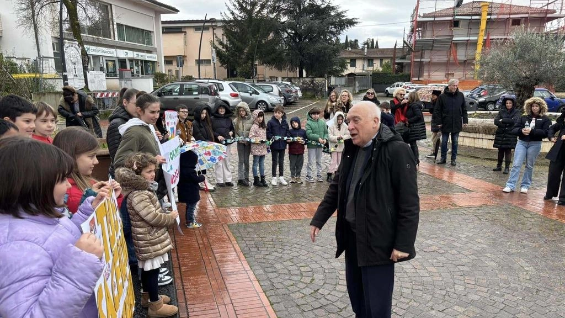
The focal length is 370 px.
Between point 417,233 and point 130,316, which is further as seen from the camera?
point 417,233

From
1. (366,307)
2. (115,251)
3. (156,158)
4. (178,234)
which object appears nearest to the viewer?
(115,251)

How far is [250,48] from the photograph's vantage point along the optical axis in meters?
36.6

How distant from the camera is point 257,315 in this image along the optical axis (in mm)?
3510

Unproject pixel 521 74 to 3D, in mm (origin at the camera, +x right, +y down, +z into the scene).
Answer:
(8530, -3001, 13328)

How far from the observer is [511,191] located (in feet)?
24.5

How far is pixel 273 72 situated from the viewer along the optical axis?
51.1 metres

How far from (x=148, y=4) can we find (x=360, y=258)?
3862 centimetres

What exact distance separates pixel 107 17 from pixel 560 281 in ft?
113

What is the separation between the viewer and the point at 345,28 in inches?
1564

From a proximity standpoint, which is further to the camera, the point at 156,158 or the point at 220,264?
the point at 220,264

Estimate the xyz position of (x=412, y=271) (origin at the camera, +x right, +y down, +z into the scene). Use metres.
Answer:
(1.54, 1.33, 4.42)

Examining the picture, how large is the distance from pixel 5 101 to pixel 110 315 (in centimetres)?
273

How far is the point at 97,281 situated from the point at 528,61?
15281 millimetres

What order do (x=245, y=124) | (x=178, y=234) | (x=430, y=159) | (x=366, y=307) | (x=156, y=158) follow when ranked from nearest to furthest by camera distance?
(x=366, y=307)
(x=156, y=158)
(x=178, y=234)
(x=245, y=124)
(x=430, y=159)

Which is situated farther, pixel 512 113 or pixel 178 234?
pixel 512 113

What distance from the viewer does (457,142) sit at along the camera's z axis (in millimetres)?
9781

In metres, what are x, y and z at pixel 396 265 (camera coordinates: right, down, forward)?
(1.40, 1.30, 4.57)

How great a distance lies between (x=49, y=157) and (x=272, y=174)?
673 cm

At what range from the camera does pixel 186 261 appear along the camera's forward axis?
14.8 ft

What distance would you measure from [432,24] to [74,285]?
46692 mm

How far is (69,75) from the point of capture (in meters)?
14.5

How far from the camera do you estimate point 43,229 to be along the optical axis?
1.68 meters
